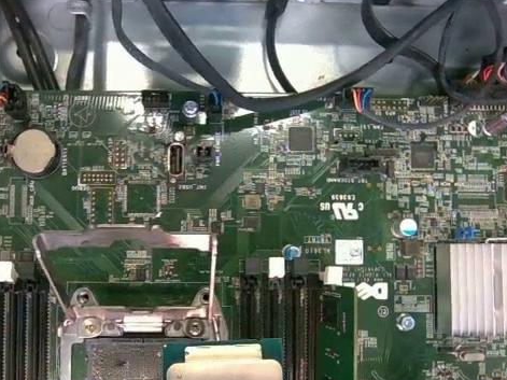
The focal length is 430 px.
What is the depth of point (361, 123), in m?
0.201
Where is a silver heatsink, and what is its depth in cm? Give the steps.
Position in the image: (489, 289)
Edge pixels: (490, 243), (492, 336)
Size in the image = sqrt((492 - 490)^2 + (336 - 243)^2) = 93 px
Actual size: about 4.1 cm
Distance = focal length * actual size / size in the image = 430 * 4.1 / 93 = 19.0 cm
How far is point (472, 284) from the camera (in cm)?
19.0
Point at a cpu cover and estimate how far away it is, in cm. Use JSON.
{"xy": [126, 235], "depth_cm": 19.6}
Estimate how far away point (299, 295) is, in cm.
19.3
